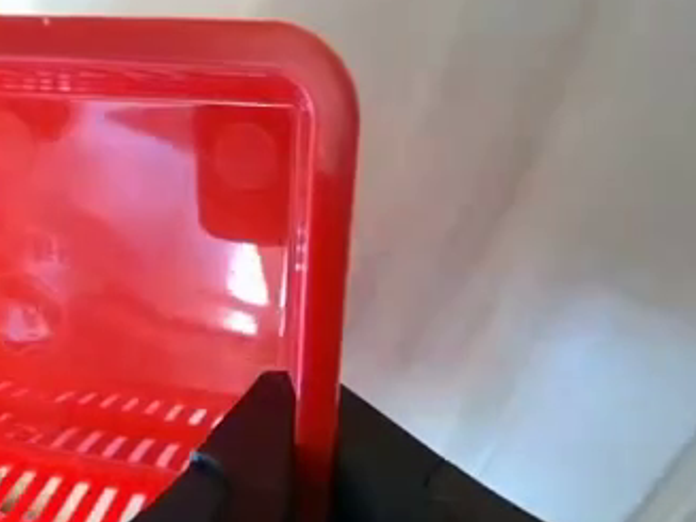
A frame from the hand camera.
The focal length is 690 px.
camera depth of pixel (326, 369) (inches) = 3.0
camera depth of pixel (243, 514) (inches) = 2.4
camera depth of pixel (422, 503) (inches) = 2.6
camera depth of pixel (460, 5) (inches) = 6.0
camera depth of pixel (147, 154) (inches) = 6.1
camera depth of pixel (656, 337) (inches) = 6.1
